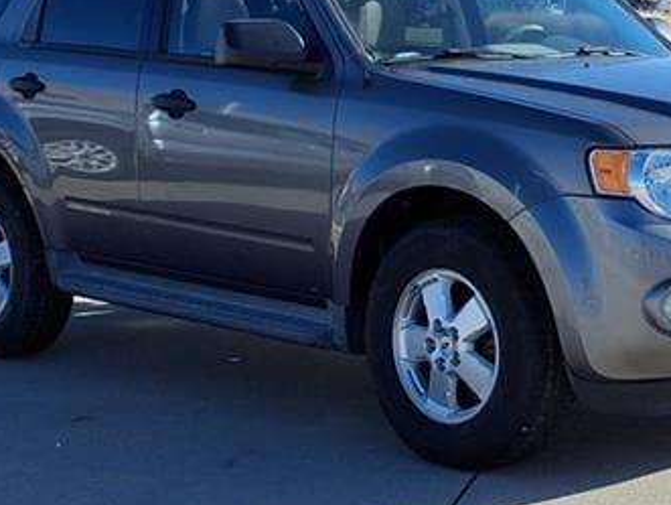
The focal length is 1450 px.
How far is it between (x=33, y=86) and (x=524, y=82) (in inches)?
104

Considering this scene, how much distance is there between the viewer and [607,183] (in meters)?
4.51

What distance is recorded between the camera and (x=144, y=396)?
20.9ft

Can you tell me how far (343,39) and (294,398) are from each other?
165 centimetres

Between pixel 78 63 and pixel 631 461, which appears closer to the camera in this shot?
pixel 631 461

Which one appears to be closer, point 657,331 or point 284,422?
point 657,331

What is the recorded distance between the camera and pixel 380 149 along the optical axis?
5.10 metres

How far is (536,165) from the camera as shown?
15.2 ft

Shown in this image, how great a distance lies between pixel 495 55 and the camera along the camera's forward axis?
18.1ft

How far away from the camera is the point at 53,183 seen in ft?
21.7

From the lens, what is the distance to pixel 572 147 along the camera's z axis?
15.0ft

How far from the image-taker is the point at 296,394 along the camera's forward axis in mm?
6270

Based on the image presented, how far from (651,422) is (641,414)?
0.98 meters

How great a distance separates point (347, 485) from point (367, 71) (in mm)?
1473

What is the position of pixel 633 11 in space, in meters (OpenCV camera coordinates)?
(1.33, -1.08, 6.37)

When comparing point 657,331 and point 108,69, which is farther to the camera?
point 108,69

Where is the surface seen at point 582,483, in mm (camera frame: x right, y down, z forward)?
(836, 781, 4907)

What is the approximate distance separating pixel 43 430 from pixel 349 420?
1225 millimetres

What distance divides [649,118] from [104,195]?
2.69 meters

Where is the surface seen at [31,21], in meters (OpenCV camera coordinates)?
(-1.42, -1.08, 6.85)

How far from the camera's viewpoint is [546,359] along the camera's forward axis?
4755 millimetres
